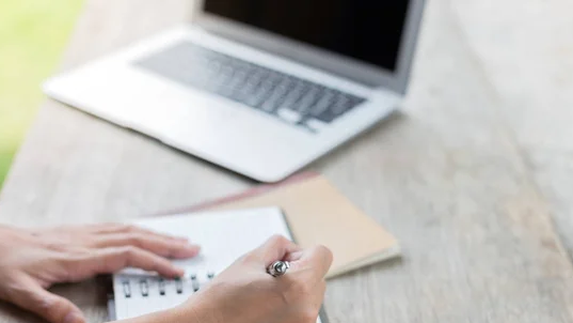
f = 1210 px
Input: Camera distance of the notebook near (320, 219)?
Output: 1004 mm
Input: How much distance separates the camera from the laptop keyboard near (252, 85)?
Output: 1174 mm
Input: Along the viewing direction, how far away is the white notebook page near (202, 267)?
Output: 937 mm
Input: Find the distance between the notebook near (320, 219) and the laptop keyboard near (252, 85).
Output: 223 mm
